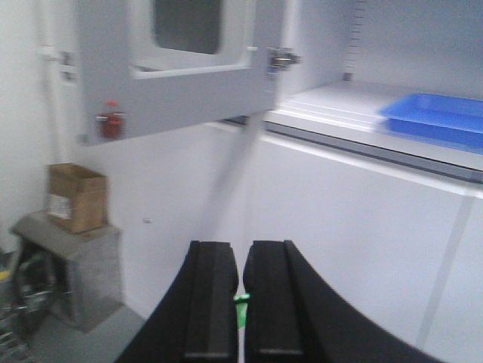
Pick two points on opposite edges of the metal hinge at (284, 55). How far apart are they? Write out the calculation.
True size ≈ 4.4 cm
Endpoints: (284, 69), (285, 48)
Size in pixels = √((285 − 284)² + (69 − 48)²) = 21 px
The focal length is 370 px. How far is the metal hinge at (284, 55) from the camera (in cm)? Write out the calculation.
Distance = focal length × true size ÷ size in pixels = 370 × 4.4 ÷ 21 = 77.5 cm
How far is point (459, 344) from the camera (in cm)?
68.9
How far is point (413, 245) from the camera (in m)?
0.692
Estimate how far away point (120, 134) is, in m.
0.573
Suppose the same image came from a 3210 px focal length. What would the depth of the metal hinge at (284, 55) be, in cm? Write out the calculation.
Distance = focal length × true size ÷ size in pixels = 3210 × 4.4 ÷ 21 = 672.6 cm
